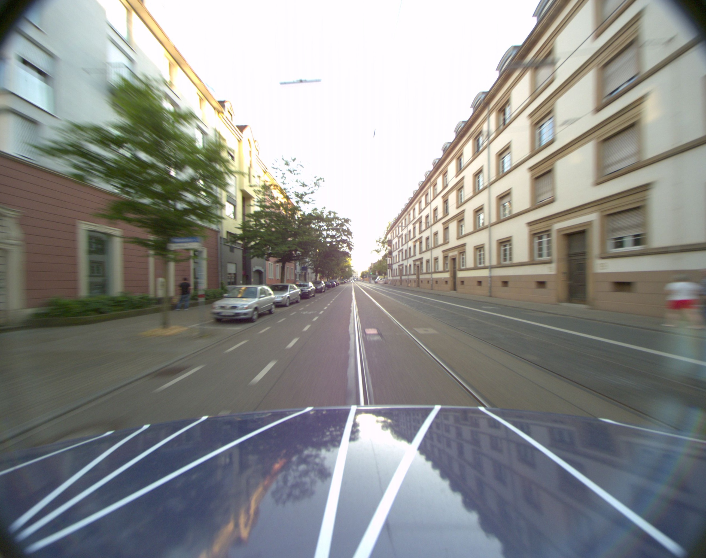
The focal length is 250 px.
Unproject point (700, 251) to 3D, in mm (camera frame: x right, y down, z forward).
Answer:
(10506, -912, 7516)

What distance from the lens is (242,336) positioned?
802cm

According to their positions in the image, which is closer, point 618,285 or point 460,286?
point 618,285

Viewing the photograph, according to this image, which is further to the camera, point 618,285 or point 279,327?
point 618,285

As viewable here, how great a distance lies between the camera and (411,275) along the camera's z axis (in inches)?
1778

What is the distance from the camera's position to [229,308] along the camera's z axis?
9.13 metres

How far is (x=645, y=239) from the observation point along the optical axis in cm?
901

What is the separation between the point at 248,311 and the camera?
936 centimetres

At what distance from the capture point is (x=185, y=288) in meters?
12.7

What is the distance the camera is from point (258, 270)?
2861 centimetres

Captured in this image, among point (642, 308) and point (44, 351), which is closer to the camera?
point (44, 351)

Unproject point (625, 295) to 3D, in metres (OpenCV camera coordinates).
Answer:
(10.59, 0.55, 9.68)

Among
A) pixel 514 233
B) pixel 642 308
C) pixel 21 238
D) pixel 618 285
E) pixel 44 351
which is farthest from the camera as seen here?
pixel 514 233

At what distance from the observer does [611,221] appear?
1035cm

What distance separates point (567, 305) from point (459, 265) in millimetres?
12814

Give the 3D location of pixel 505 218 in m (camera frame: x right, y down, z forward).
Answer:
(10.68, -4.48, 17.50)

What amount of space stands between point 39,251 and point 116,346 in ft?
17.6

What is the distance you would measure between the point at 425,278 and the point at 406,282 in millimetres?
12957

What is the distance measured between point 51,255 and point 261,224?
14.1 m

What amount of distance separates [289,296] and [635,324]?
15.2 metres

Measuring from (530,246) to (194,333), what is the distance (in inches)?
690

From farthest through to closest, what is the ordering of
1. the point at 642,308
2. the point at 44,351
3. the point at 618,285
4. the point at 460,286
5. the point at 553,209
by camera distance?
the point at 460,286 > the point at 553,209 > the point at 618,285 > the point at 642,308 > the point at 44,351

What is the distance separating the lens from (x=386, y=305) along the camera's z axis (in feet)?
51.4
